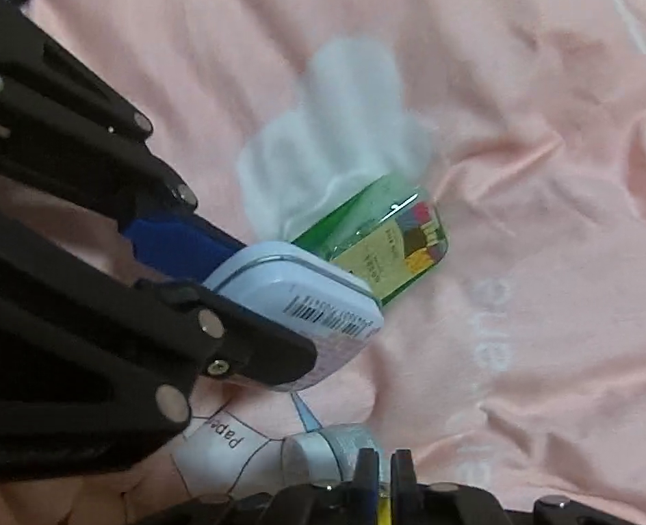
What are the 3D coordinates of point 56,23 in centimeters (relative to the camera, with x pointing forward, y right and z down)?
(16.1, -10.3, -9.3)

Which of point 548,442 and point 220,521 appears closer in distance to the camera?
point 220,521

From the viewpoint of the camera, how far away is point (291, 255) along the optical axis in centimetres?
13.2

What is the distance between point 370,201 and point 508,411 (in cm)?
11.8

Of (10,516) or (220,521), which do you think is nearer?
(220,521)

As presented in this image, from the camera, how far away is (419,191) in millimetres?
231

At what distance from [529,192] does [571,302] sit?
0.201 ft

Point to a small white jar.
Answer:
[326,450]

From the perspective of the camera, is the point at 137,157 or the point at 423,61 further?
the point at 423,61

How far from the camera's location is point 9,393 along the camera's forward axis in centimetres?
6.9

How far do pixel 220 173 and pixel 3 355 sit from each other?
0.136m

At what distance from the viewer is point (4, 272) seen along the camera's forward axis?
0.229ft

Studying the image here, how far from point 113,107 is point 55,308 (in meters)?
0.069

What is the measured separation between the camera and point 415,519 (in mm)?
87

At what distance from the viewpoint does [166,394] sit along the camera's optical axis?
3.38 inches

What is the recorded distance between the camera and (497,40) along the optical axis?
22.4 cm

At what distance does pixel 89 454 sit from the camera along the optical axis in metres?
0.075

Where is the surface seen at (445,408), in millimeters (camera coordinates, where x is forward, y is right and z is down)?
(223, 56, 66)
